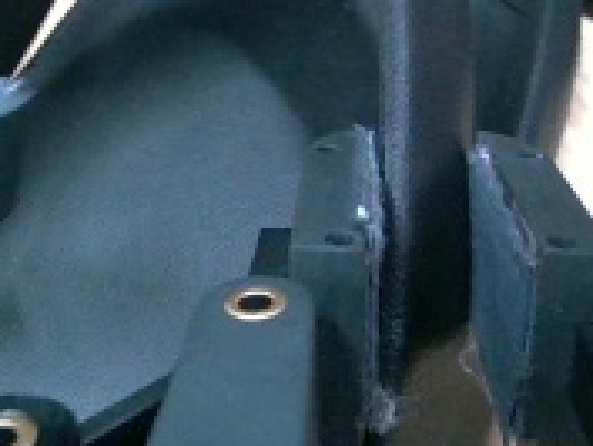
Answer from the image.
Give me the depth of the surface at (269, 216).
Answer:
118 mm
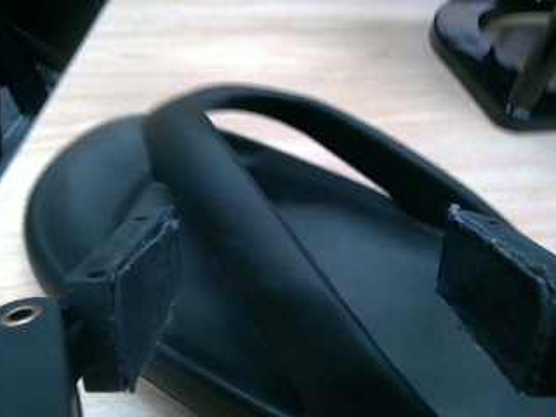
Give me the depth of the surface at (14, 105).
Answer:
1213 mm
